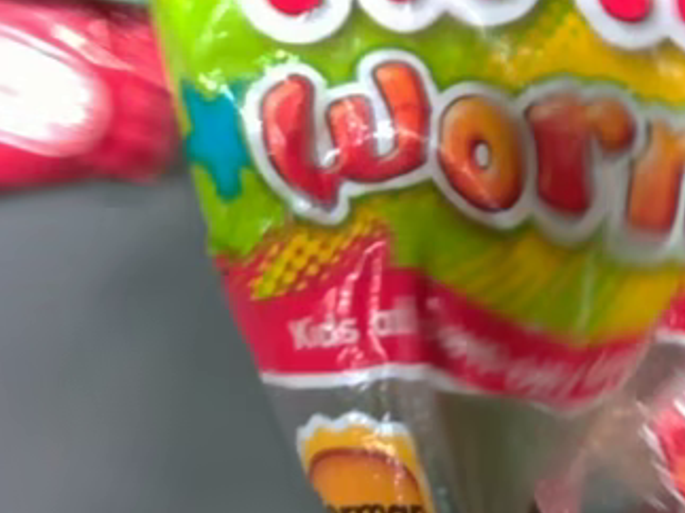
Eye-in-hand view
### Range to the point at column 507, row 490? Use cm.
7.9

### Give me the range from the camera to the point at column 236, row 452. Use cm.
12.2

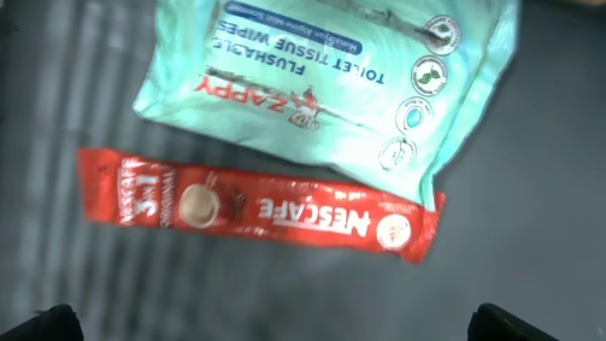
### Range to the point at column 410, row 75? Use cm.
14.8

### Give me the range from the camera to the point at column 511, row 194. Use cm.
17.8

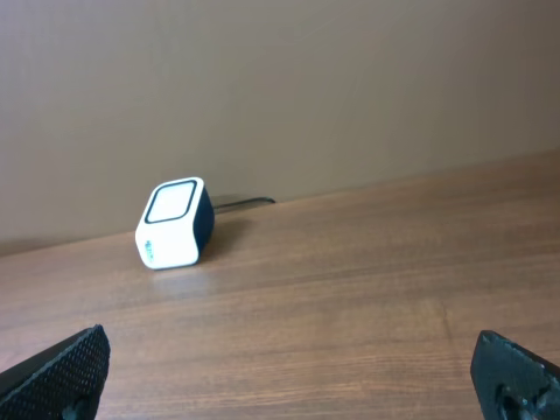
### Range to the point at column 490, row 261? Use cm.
37.4

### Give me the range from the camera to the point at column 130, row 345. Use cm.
40.7

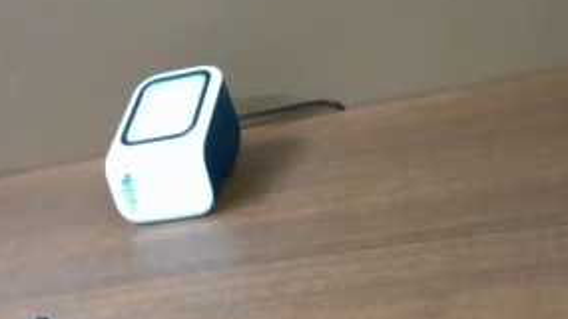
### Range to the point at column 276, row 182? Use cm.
55.2

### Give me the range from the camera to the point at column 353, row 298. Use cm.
39.3

